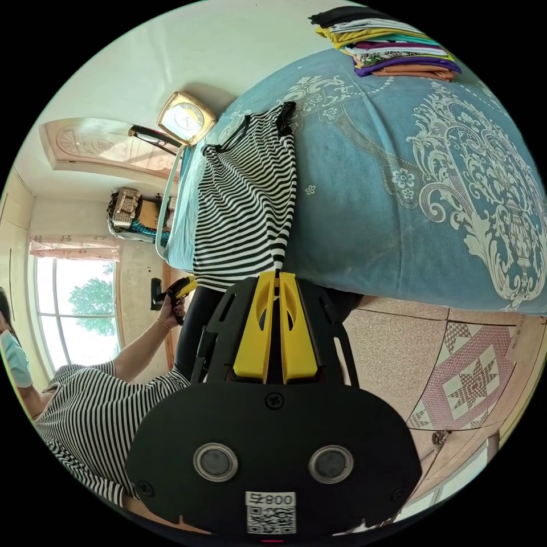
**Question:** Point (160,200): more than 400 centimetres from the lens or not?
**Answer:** no

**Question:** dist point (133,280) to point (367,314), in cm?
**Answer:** That's roughly 373.8 centimetres.

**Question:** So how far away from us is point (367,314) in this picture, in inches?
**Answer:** Approximately 29.3 inches.

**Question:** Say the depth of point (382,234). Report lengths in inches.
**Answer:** I'd say 8.5 inches.

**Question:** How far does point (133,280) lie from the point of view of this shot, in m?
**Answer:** Looks like 2.425 metres.

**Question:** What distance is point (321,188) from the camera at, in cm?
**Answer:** About 29.6 centimetres.

